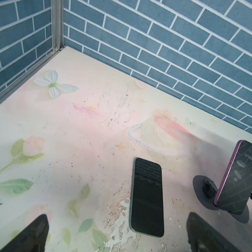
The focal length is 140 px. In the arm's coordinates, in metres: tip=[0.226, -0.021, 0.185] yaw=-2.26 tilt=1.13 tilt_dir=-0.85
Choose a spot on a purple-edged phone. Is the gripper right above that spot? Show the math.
Purple-edged phone: pixel (239, 174)
Where the gripper would land: (78, 239)
Offset right in the picture ~ 0.314 m
Offset up in the picture ~ 0.105 m
Picture right, in the arm's axes = (cos(yaw), sin(yaw)) = (cos(-2.26), sin(-2.26)) = (-0.636, -0.772)
Picture up, in the arm's axes = (-sin(yaw), cos(yaw)) = (0.772, -0.636)
Move = offset right * picture right + offset up * picture up = 0.314 * (-0.636, -0.772) + 0.105 * (0.772, -0.636) = (-0.119, -0.309) m
Goal = tip + move = (0.226, -0.021) + (-0.119, -0.309) = (0.107, -0.330) m
Distance to move = sqrt((-0.119)**2 + (-0.309)**2) = 0.331 m
Lined up (within 0.02 m)? 0.331 >= 0.02, so no
